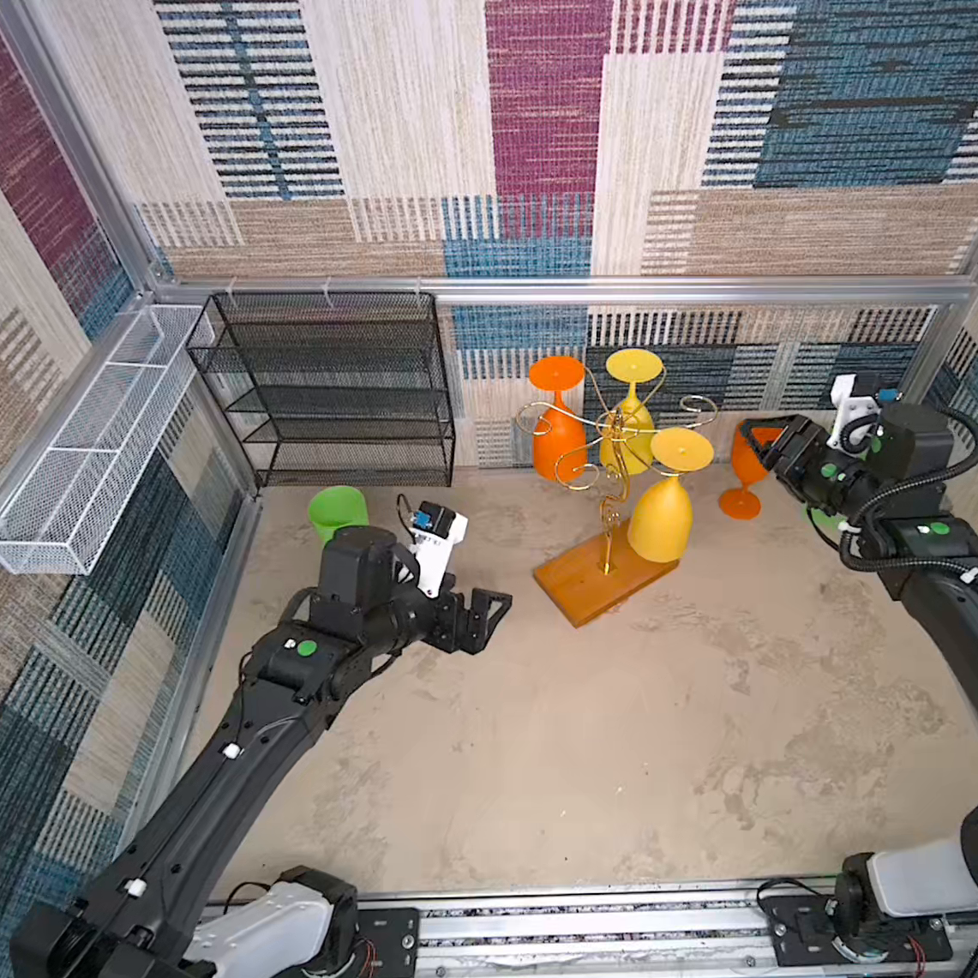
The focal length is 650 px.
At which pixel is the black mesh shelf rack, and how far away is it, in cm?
(322, 389), 113.0 cm
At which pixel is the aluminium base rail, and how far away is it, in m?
(675, 962), 0.739 m
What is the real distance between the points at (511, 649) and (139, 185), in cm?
81.1
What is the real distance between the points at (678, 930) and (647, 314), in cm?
86.5
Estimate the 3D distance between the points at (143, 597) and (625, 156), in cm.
89.8
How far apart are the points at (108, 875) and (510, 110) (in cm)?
86.2
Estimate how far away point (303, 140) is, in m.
0.81
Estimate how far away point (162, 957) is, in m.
0.38
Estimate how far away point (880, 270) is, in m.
0.99
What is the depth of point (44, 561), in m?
0.68
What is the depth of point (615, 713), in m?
0.93
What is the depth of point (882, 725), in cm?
92.6
